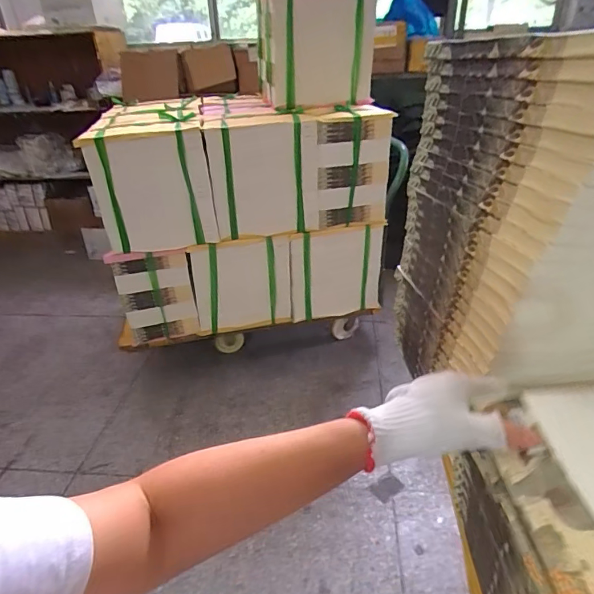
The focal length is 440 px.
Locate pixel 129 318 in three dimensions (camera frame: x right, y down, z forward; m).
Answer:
(-0.642, 0.084, 1.693)

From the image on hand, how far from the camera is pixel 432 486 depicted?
1.423 meters

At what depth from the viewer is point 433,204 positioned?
1.738 ft

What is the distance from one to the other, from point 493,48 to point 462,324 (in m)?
0.271

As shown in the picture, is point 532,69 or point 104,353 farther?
point 104,353

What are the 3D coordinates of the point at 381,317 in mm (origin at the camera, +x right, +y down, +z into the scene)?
(408, 100, 2132)

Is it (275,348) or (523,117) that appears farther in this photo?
(275,348)

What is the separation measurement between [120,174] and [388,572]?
1.463 m

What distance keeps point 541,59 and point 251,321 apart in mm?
1503

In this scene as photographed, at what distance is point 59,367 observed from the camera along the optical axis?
6.712 feet

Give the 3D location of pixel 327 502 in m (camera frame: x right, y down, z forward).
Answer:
(0.096, 0.644, 1.387)

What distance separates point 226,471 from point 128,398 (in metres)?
1.649

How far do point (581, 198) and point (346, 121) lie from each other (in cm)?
127.2

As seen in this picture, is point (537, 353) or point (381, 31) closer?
point (537, 353)

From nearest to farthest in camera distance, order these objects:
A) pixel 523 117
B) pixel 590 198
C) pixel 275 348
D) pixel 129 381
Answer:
pixel 590 198, pixel 523 117, pixel 129 381, pixel 275 348

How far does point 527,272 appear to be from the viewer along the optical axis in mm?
377

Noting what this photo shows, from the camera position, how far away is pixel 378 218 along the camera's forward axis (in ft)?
5.505

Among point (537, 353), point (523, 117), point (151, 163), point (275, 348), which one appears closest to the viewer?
point (523, 117)

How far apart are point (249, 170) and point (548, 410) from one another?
4.483 feet

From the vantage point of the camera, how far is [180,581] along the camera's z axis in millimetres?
1195

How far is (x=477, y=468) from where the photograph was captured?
385 mm

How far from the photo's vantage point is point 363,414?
1.186 feet

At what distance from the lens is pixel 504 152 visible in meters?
0.408
